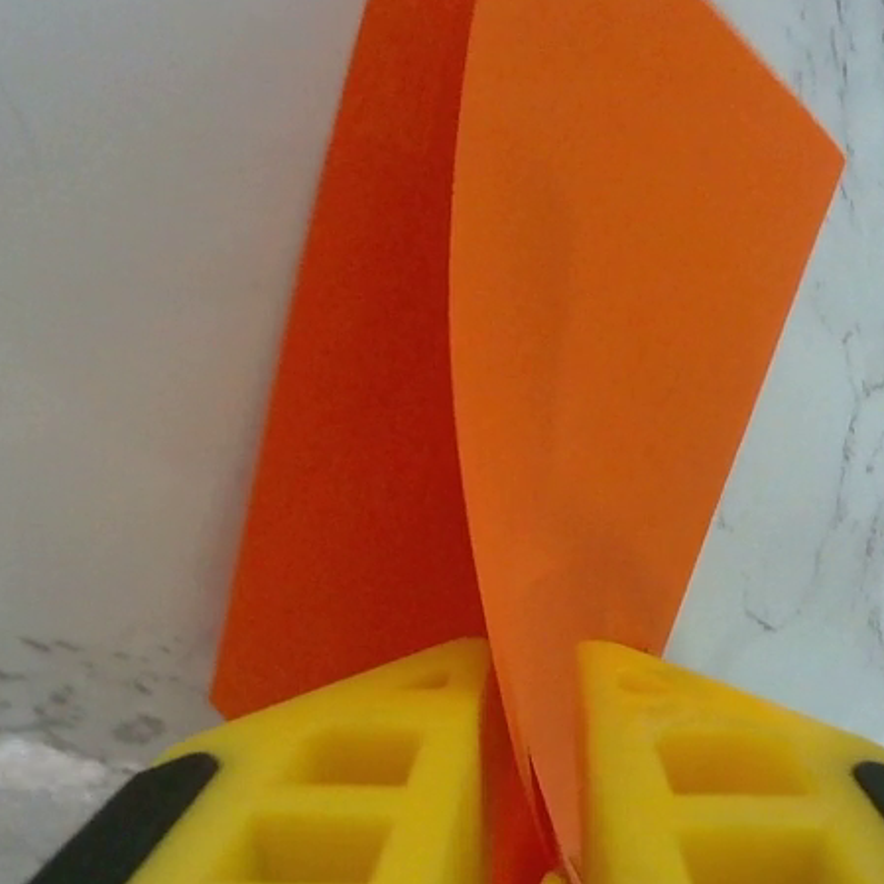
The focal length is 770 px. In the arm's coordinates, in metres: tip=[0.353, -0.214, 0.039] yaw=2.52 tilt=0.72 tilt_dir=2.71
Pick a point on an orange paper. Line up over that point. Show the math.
Orange paper: pixel (646, 182)
Going straight down, the gripper lands at: (428, 594)
Gap right in the image ≈ 0.043 m
Gap up in the image ≈ 0.055 m
Image right, in the arm's axes = (cos(yaw), sin(yaw)) = (cos(2.52), sin(2.52)) = (-0.813, 0.582)
Image up, in the arm's axes = (-sin(yaw), cos(yaw)) = (-0.582, -0.813)
Move = gap right × image right + gap up × image up = 0.043 × (-0.813, 0.582) + 0.055 × (-0.582, -0.813) = (-0.067, -0.020) m
Goal = tip + move = (0.353, -0.214) + (-0.067, -0.020) = (0.286, -0.234) m
Distance to move = √((-0.067)² + (-0.020)²) = 0.070 m
Already lined up (within 0.02 m)? 0.070 ≥ 0.02, so no
